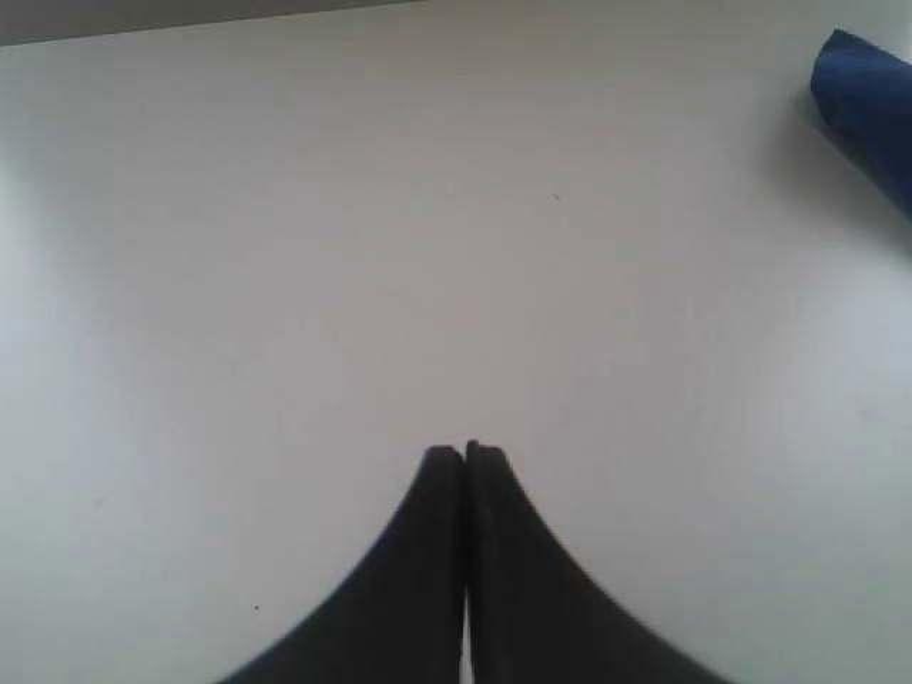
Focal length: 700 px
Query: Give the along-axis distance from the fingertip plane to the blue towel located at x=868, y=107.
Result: Approximately 32.5 centimeters
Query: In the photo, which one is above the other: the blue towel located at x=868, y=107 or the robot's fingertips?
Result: The blue towel located at x=868, y=107
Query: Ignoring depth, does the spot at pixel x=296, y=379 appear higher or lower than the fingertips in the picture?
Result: Higher
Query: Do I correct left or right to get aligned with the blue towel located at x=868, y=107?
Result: Right
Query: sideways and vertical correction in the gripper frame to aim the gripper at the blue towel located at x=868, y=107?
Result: Right: 23.9 centimeters; up: 3.8 centimeters
